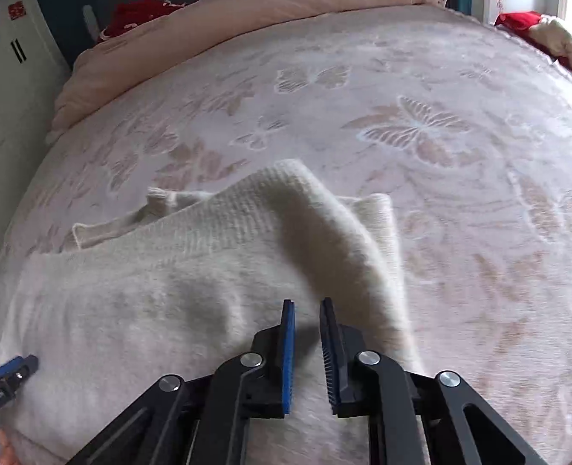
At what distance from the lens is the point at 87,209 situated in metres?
0.321

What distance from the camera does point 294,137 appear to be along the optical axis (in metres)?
0.276

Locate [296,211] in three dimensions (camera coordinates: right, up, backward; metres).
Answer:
(0.007, 0.015, -0.183)

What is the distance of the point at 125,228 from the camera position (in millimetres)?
242

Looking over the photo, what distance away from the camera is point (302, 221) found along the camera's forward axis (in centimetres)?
17.7

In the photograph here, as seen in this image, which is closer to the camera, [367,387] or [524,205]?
[367,387]

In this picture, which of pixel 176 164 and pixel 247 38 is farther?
pixel 247 38

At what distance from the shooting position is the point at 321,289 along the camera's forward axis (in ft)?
0.499

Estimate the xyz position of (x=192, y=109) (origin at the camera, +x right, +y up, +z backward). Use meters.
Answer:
(-0.160, 0.207, -0.392)

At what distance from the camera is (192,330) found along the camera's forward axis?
0.536ft

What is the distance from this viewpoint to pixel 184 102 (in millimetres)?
424

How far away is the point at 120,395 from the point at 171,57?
34.91 inches

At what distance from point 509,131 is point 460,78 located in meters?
0.150

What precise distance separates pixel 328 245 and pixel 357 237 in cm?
1.8

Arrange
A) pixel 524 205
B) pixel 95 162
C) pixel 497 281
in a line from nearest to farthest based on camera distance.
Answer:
pixel 497 281 → pixel 524 205 → pixel 95 162

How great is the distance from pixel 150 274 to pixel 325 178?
17.1cm

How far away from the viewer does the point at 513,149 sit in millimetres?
204

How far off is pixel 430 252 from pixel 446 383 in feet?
0.409

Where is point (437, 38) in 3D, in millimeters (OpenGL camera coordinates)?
(355, 481, -430)

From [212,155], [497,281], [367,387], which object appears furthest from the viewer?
[212,155]

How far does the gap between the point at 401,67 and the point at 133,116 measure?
547mm

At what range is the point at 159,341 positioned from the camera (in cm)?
15.4

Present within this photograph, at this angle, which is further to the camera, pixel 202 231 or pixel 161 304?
pixel 202 231
